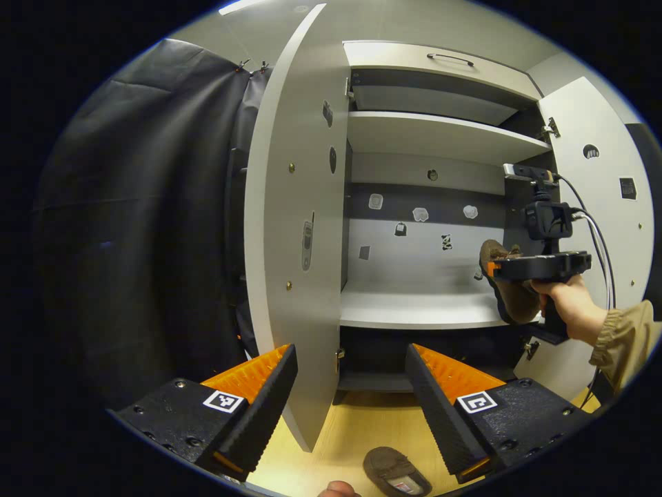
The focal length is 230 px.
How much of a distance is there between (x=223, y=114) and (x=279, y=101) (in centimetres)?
71.5

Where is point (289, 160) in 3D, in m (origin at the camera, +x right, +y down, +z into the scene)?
(-0.031, -0.071, 0.146)

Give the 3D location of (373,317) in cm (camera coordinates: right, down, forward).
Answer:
(7.6, 14.4, 37.9)

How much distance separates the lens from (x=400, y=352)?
0.52 meters

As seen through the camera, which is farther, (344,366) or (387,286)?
(387,286)

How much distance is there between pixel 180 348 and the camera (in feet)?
1.53

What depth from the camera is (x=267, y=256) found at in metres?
0.13

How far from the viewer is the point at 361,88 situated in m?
0.41

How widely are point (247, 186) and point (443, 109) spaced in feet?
2.13

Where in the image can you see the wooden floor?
(360, 429)

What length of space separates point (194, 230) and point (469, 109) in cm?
88.3

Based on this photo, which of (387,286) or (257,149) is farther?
(387,286)

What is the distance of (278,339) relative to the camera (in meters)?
0.14

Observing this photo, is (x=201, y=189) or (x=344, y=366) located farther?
(x=201, y=189)

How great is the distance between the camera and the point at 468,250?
558mm

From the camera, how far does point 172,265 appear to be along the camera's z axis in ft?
1.58

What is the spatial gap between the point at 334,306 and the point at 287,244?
8.10 inches

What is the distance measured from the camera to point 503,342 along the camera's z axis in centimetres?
43.2
